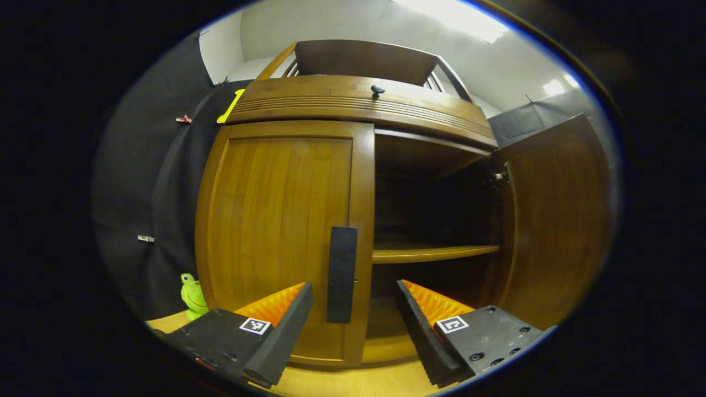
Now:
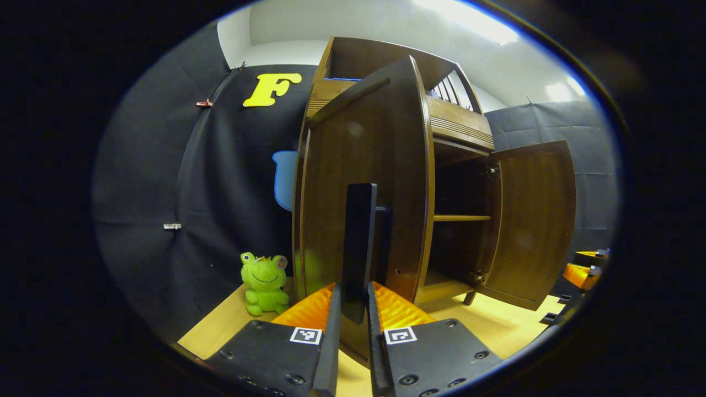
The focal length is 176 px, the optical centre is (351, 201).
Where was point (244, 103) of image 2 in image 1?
[217, 120]
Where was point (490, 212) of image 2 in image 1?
[498, 238]
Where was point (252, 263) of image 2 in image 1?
[189, 285]
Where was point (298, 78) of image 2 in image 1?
hidden
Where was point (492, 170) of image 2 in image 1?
[498, 176]
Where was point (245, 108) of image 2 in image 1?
[218, 125]
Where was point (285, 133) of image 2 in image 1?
hidden
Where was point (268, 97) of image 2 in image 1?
hidden
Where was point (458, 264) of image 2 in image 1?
hidden
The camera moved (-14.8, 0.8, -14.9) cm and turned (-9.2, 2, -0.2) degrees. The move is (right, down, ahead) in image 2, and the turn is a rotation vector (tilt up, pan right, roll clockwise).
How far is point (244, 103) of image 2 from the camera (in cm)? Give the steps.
In image 1: (217, 120)
Lens distortion: too large to triangulate
Depth: about 69.3 cm
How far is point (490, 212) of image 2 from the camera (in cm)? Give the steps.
In image 1: (498, 238)
Lens distortion: too large to triangulate
Depth: about 42.6 cm
